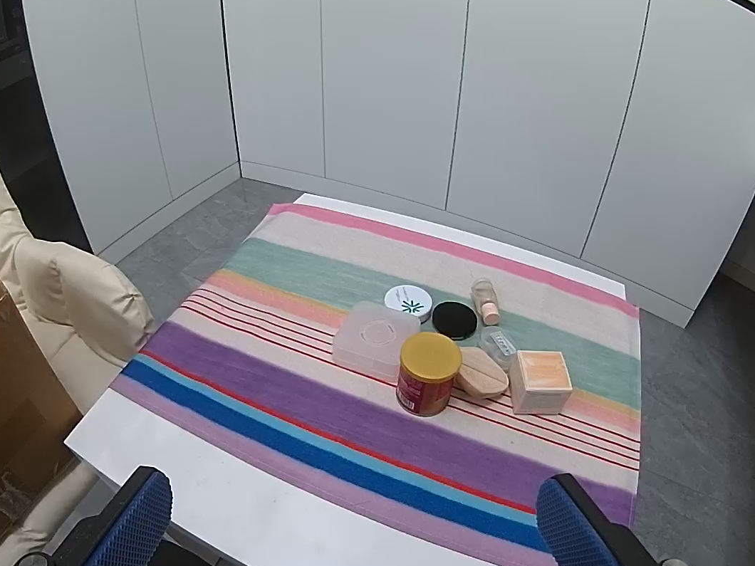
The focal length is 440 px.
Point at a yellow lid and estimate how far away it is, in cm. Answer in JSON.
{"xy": [429, 357], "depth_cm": 39.4}
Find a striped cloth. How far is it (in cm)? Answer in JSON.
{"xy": [240, 369], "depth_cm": 46.0}
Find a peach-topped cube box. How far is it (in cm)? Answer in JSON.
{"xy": [540, 379], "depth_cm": 39.8}
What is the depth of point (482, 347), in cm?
47.5
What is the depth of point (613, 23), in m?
0.714
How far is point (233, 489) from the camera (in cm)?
36.9
